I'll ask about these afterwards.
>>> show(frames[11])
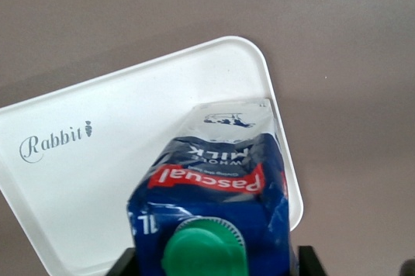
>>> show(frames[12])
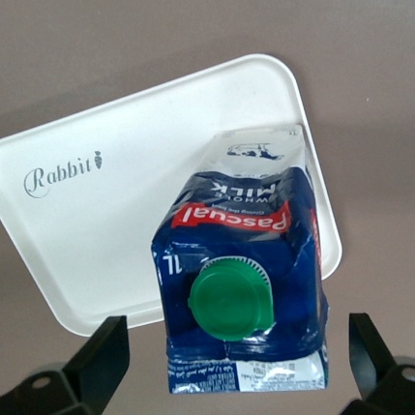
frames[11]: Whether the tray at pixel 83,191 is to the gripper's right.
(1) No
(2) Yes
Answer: (1) No
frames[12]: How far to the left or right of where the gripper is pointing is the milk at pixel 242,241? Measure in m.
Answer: 0.002 m to the right
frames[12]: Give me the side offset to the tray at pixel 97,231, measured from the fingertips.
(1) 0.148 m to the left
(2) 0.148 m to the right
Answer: (1) 0.148 m to the left
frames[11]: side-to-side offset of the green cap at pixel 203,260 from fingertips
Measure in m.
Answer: 0.004 m to the left
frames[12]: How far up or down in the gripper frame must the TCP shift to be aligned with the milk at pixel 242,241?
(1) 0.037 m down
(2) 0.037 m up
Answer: (2) 0.037 m up
